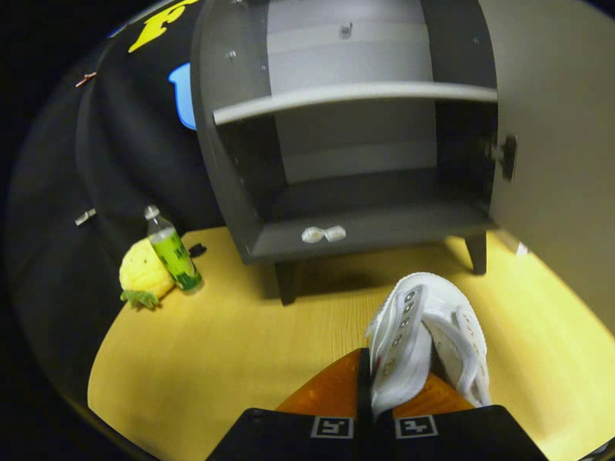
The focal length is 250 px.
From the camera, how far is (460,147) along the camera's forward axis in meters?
0.36

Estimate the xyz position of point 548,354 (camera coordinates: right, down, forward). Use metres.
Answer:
(0.306, 0.193, 0.182)

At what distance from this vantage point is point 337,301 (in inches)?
15.80

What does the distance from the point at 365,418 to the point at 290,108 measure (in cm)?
29.0

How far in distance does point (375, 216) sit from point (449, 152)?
0.794 ft

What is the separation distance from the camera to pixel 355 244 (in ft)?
1.05

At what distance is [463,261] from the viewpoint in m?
0.41

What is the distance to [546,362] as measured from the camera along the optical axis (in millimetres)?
173

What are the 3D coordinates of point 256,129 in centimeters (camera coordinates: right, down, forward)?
(-9.7, -19.5, 40.1)

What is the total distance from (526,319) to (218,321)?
515mm

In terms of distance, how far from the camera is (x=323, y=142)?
550 mm

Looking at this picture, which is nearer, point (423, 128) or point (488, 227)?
point (488, 227)

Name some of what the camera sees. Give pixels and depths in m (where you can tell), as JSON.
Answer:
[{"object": "white shoe", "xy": [429, 329]}, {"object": "yellow plush pineapple", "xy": [144, 272]}, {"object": "green bottle", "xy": [171, 251], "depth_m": 0.451}, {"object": "shoe cabinet", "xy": [348, 150], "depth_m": 0.554}]

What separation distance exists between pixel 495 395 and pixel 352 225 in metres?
0.33

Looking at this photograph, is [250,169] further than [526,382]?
Yes

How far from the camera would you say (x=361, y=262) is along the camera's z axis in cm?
48.0

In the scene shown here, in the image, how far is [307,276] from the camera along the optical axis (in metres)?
0.48

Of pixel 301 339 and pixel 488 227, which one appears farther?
pixel 301 339
